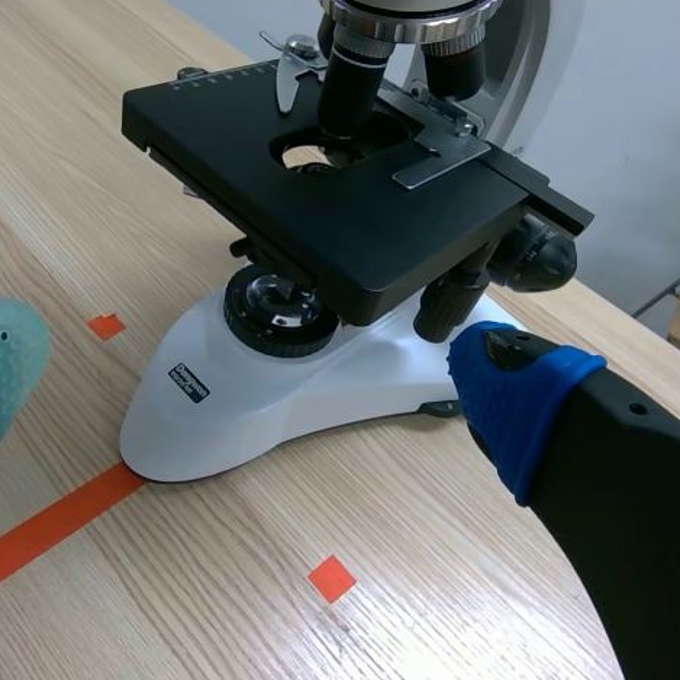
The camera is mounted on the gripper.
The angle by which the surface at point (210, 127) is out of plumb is 88°.
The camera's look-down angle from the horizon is 45°.
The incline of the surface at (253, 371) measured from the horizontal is 33°.
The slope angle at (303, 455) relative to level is 0°.
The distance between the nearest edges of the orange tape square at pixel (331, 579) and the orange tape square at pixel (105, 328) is 198 mm.
